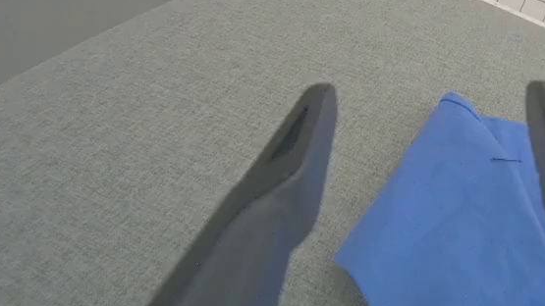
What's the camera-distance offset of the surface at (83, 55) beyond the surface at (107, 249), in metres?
0.088 m
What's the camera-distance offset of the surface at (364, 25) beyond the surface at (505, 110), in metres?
0.053 m
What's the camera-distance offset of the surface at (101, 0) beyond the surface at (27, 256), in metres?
0.725 m
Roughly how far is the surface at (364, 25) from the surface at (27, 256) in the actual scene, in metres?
0.222 m
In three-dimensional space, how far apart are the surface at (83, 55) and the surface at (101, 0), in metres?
0.699 m
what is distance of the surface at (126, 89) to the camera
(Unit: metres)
0.271 m
